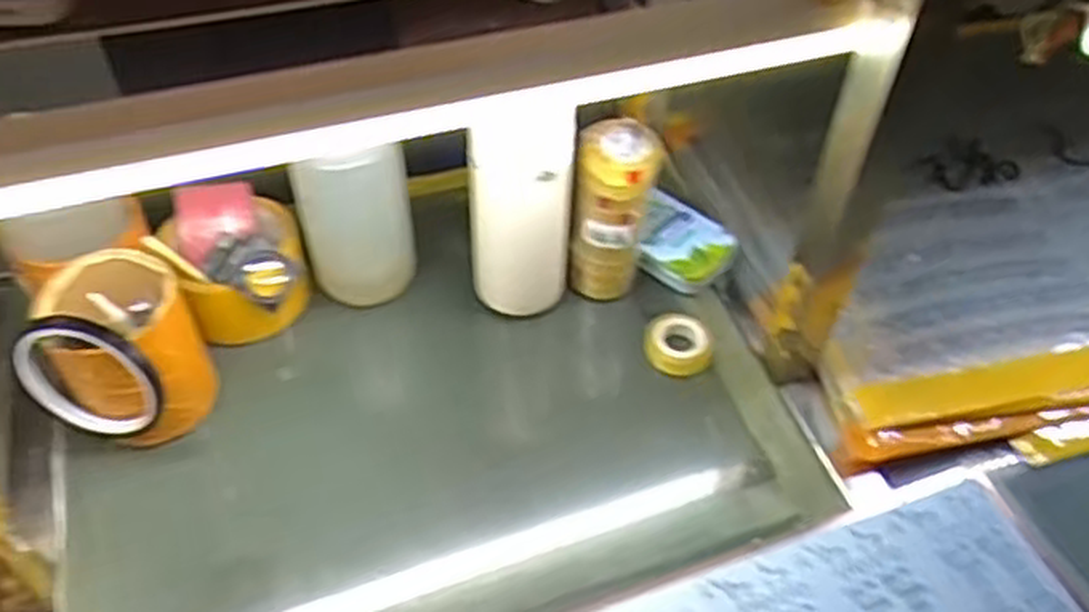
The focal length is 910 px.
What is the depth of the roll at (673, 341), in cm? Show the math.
Edges: (643, 345), (712, 345)
Real size ≈ 5.0 cm
Size in the image = 712 − 643 = 69 px
Distance from the camera = focal length × real size / size in the image = 910 × 5.0 / 69 = 65.9 cm
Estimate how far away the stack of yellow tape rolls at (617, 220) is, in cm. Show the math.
Edges: (624, 117), (609, 301)
Real size ≈ 13.1 cm
Size in the image = √((624 − 609)² + (301 − 117)²) = 185 px
Distance from the camera = focal length × real size / size in the image = 910 × 13.1 / 185 = 64.4 cm
